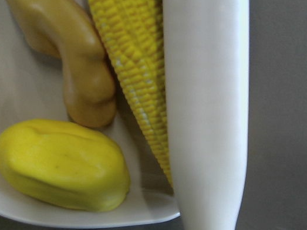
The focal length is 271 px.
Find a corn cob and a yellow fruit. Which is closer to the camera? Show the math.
Corn cob: at (135, 77), depth ~ 13.8 cm
Yellow fruit: at (62, 164), depth ~ 17.6 cm
Depths: 13.8 < 17.6
Closer: corn cob
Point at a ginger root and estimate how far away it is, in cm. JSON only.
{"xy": [83, 64], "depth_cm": 16.6}
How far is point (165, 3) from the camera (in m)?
0.11
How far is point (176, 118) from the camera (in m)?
0.11
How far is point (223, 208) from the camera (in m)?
0.11
